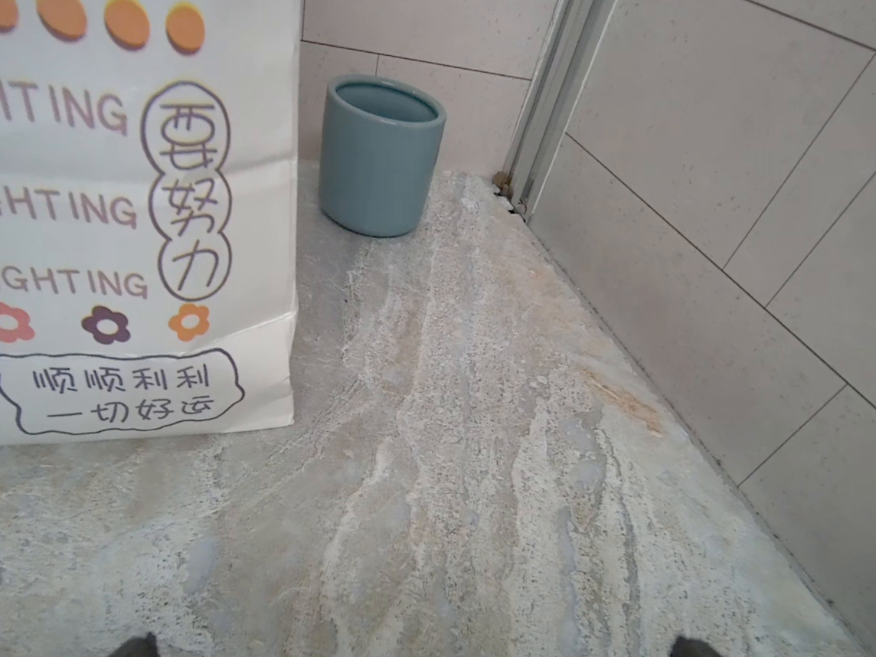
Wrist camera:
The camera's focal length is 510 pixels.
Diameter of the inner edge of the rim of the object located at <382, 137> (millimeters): 68 mm
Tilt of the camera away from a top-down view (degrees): 54°
